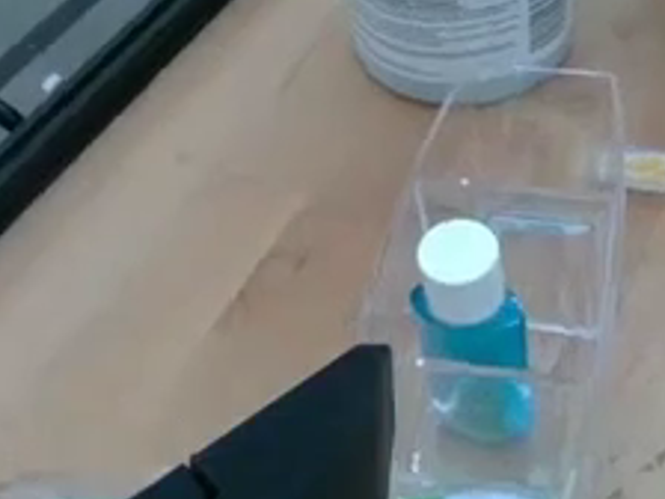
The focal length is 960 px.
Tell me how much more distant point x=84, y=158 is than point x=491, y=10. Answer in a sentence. It's 6.3 centimeters deeper.
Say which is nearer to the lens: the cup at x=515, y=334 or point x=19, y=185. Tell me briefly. The cup at x=515, y=334, by the look of it.
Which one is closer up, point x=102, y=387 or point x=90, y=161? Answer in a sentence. It looks like point x=102, y=387 is nearer.
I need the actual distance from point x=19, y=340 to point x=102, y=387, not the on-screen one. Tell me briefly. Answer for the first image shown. Around 4.4 centimeters.
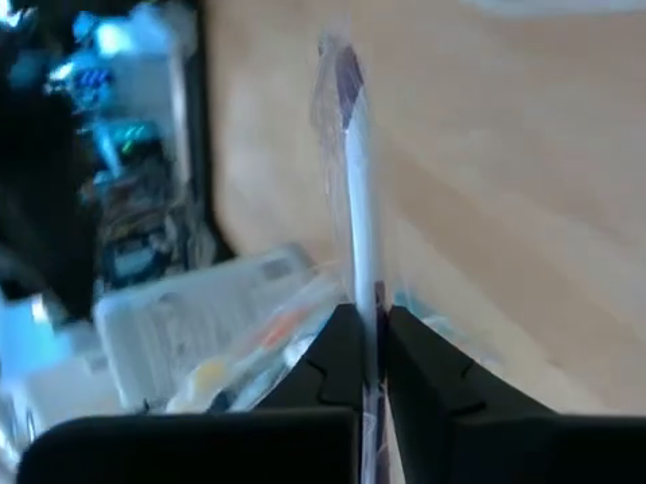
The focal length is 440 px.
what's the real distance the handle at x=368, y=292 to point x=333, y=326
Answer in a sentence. The distance is about 1.4 centimeters.
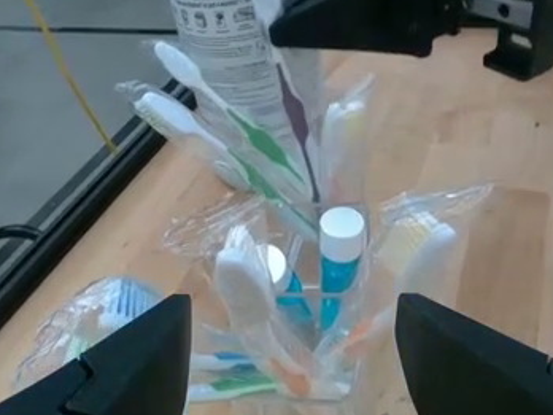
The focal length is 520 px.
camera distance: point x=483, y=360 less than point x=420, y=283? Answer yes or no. Yes.
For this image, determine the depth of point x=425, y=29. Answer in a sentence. It's roughly 25.3 centimeters from the lens.
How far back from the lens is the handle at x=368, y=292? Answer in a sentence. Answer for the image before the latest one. Its depth is about 10.2 centimeters.
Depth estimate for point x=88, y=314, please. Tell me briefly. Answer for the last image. Depth: 13.5 centimeters.
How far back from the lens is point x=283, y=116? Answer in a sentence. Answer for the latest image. The camera is 39.5 centimeters from point x=283, y=116.
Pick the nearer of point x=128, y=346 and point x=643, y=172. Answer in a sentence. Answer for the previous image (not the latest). It looks like point x=643, y=172 is nearer.
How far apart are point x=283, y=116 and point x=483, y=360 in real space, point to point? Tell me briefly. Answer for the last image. Just about 33.3 centimeters.
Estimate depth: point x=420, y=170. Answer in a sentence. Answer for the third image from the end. I'd say 41.2 centimeters.
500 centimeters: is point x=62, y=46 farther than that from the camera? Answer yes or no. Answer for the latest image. No.
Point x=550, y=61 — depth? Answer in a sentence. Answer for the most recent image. The camera is 22.7 centimeters from point x=550, y=61.
